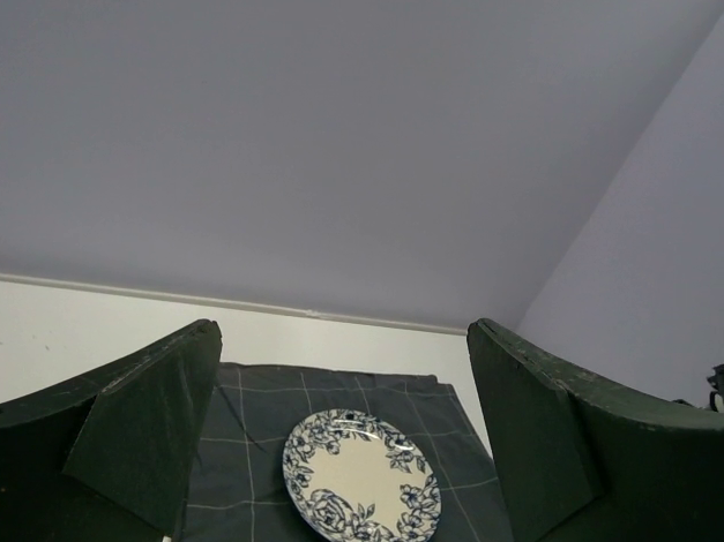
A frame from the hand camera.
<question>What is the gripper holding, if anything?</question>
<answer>The gripper's fingers are apart and it isn't holding anything.</answer>
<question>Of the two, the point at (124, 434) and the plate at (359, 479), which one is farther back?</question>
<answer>plate at (359, 479)</answer>
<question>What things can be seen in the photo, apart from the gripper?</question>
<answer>A floral plate, a dark checked cloth, a white surface and plain walls.</answer>
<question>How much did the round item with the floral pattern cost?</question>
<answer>I can't tell its price from the photo.</answer>
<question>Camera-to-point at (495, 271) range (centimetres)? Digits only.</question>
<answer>101.0</answer>
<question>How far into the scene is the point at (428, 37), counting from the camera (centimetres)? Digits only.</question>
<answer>67.7</answer>
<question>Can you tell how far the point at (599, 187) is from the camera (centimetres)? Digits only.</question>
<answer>96.7</answer>
